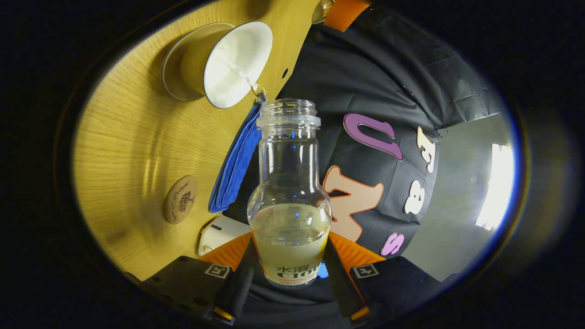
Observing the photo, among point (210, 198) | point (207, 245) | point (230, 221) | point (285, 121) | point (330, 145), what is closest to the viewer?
point (285, 121)

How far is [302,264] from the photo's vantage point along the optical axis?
0.296 ft

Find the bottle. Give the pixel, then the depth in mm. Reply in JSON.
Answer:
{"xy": [289, 192], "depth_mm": 91}

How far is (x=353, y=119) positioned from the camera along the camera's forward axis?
2.000 feet

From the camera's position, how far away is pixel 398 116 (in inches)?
26.20

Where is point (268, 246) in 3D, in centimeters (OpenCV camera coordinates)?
(-1.7, 6.2, 8.9)

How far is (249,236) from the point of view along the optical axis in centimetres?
11.9

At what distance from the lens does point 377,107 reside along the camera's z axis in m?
0.648

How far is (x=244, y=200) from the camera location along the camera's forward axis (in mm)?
549

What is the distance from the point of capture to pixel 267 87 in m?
0.411

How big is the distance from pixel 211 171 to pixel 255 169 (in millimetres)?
255

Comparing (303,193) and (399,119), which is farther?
(399,119)

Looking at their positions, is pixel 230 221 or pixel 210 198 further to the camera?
pixel 230 221

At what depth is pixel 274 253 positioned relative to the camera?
0.290 feet

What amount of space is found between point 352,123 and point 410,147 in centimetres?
45.4

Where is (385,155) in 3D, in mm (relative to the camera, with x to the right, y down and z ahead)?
(479, -79, 642)

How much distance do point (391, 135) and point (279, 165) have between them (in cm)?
79.1

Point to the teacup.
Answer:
(237, 64)

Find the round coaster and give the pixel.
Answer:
(180, 199)

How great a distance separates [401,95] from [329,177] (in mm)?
837
